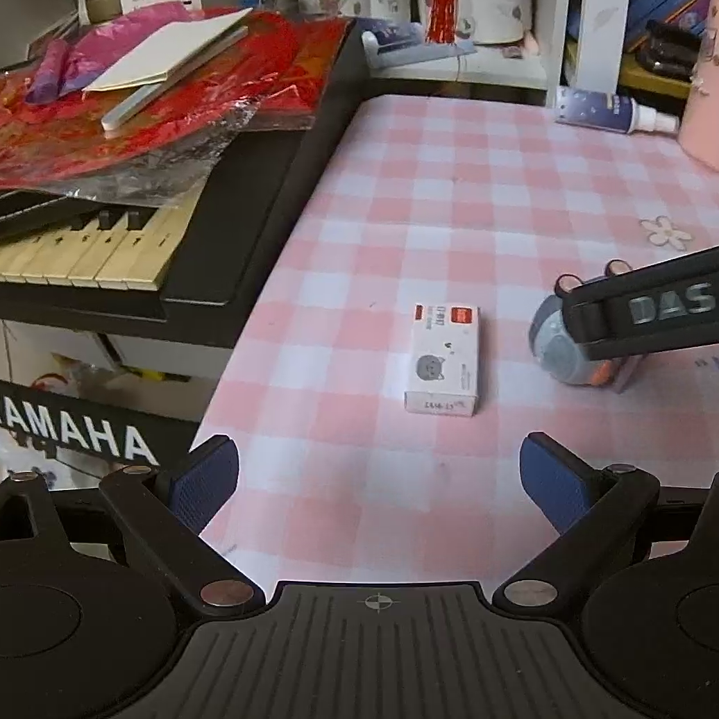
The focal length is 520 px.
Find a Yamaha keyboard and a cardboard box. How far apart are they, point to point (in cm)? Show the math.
Yamaha keyboard: at (184, 271), depth ≈ 27.7 cm
Cardboard box: at (442, 381), depth ≈ 21.5 cm
Offset in the image plane ≈ 14.6 cm
Depth offset = 27.7 − 21.5 = 6.2 cm
Straight-line distance = √(offset in the image plane² + depth offset²) = √(14.6² + 6.2²) = 15.9 cm
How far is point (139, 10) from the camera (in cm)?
44.9
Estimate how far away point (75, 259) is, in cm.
28.6
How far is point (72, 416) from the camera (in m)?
0.674
